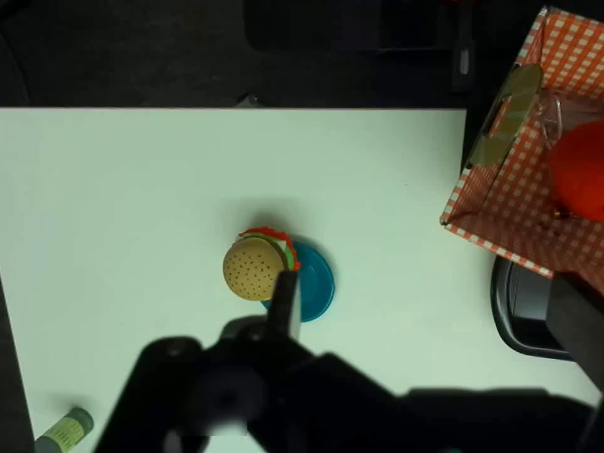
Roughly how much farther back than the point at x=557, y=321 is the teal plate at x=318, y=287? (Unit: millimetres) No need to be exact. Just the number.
380
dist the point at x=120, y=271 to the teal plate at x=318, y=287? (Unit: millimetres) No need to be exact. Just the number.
269
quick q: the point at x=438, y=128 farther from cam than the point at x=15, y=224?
No.
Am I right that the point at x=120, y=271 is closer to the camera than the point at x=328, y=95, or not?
Yes.
